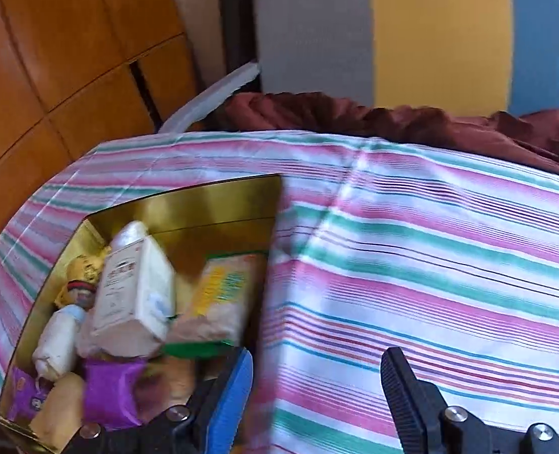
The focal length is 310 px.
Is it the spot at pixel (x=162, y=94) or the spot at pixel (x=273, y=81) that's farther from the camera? the spot at pixel (x=162, y=94)
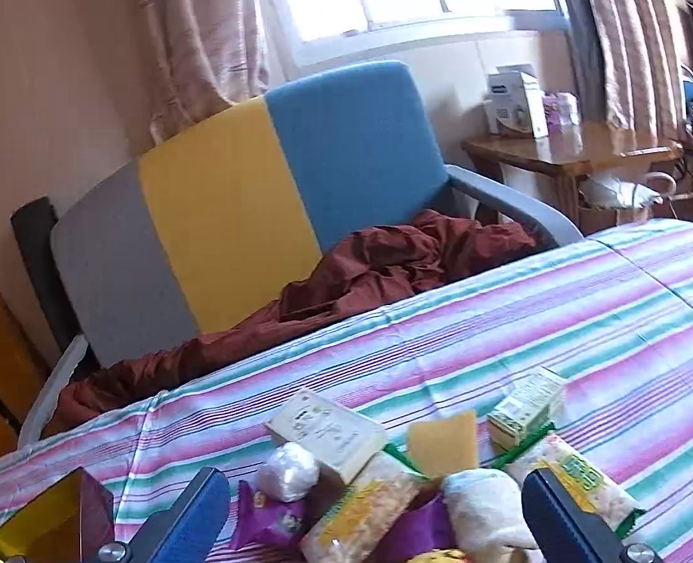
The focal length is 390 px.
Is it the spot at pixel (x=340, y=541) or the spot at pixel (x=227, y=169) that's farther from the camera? the spot at pixel (x=227, y=169)
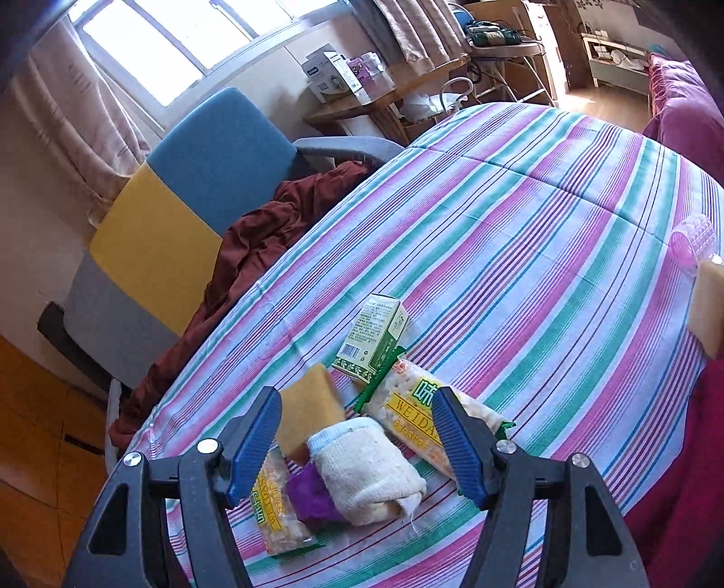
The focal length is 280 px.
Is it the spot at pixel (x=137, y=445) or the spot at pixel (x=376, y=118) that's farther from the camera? the spot at pixel (x=376, y=118)
